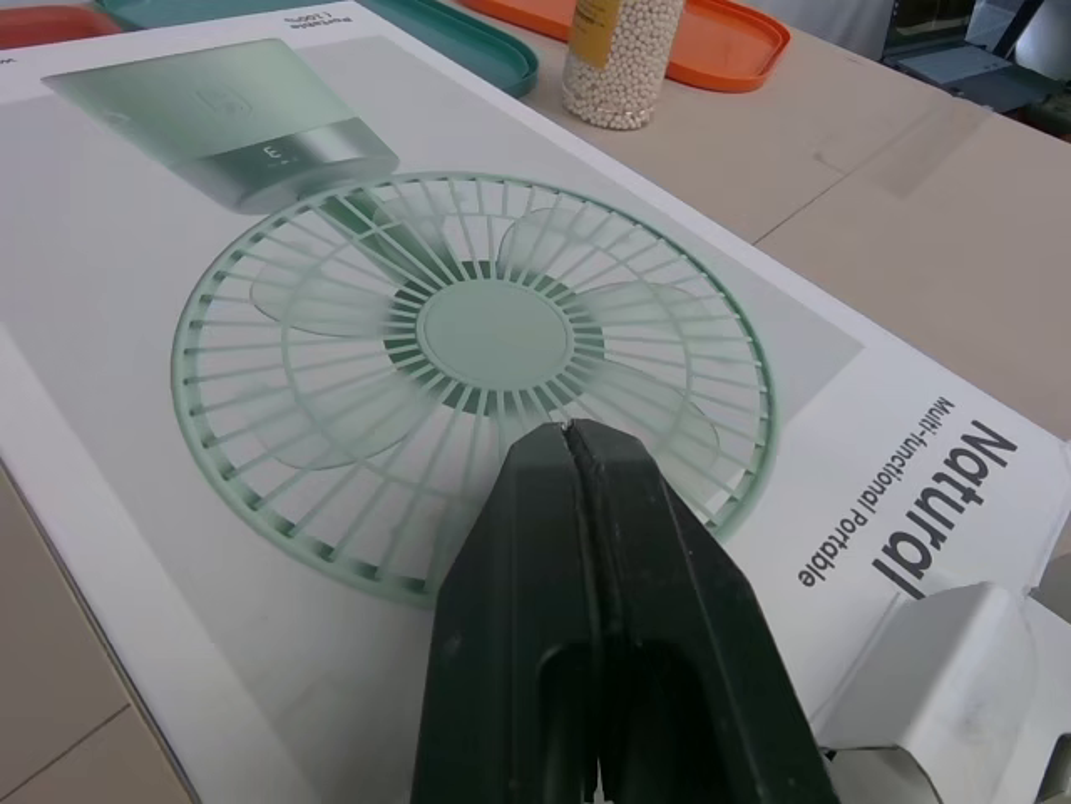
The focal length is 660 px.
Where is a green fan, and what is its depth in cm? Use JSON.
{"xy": [389, 330], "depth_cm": 12.4}
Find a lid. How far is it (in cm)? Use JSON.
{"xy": [730, 46], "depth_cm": 50.2}
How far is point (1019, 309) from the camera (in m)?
0.323
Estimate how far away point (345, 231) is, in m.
0.140
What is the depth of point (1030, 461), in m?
0.130
